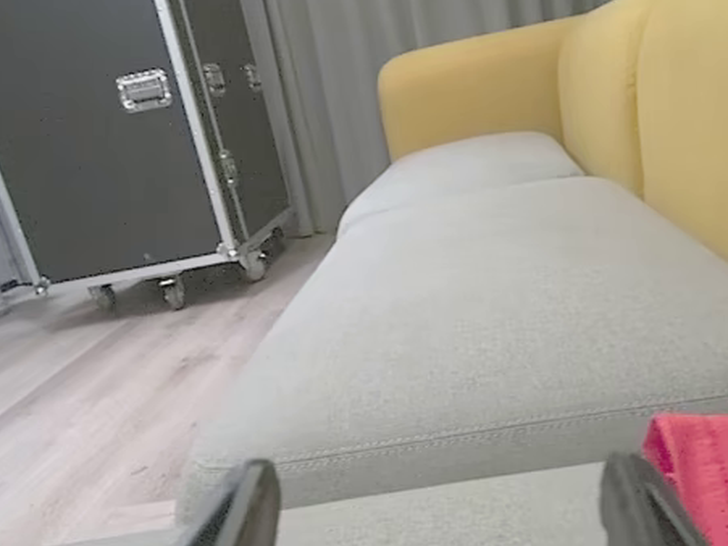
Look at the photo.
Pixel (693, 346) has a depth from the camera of two feet.
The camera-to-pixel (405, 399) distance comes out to two feet.
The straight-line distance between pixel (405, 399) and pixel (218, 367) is five feet.
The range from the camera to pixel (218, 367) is seven feet.
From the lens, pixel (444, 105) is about nine feet away.
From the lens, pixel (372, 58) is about twelve feet away.
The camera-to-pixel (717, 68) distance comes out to three feet.
